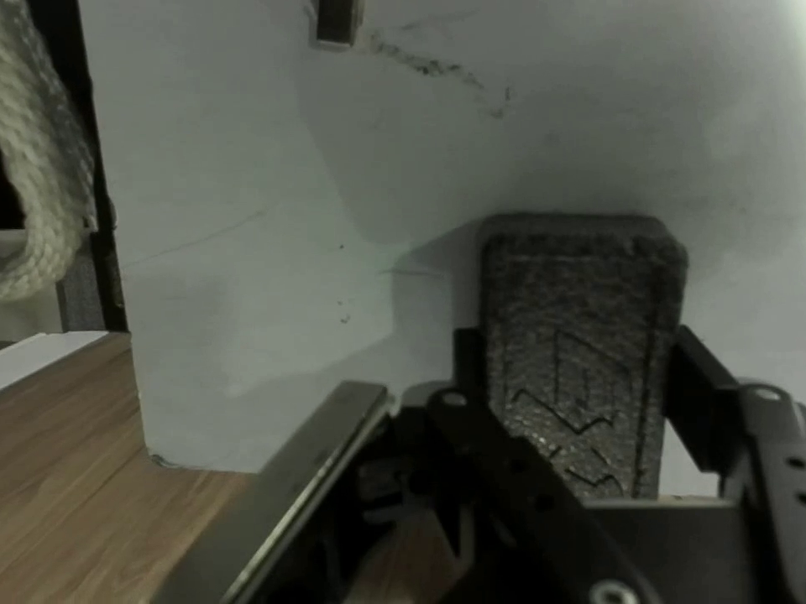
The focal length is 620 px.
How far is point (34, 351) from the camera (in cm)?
106.6
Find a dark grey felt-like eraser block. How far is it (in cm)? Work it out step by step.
Position in the image: (582, 273)
Edges: (487, 356), (667, 356)
Apparent span = 667 − 487 = 180 px
Actual span ≈ 4.5 cm
Depth = focal length × actual span / apparent span = 620 × 4.5 / 180 = 15.5 cm
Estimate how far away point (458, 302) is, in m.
0.181
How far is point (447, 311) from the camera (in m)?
0.182
